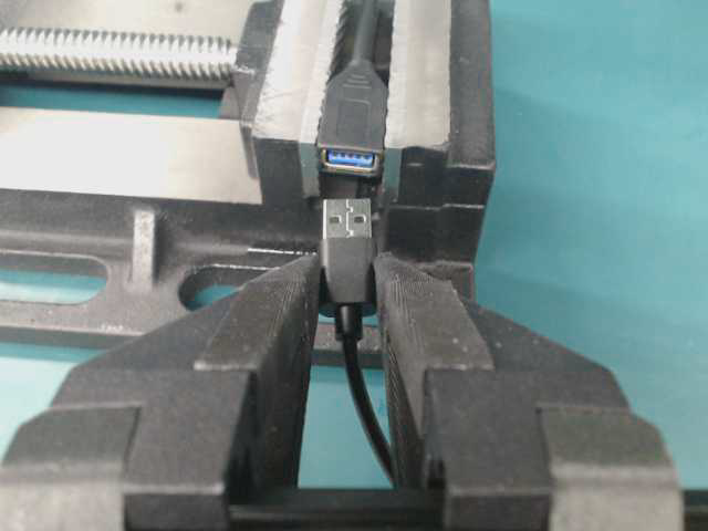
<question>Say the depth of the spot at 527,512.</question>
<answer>Depth: 7.0 cm.</answer>
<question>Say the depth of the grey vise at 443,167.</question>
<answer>Depth: 19.7 cm.</answer>
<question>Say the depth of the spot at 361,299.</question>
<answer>Depth: 16.7 cm.</answer>
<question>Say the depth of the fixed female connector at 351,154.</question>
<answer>Depth: 19.5 cm.</answer>
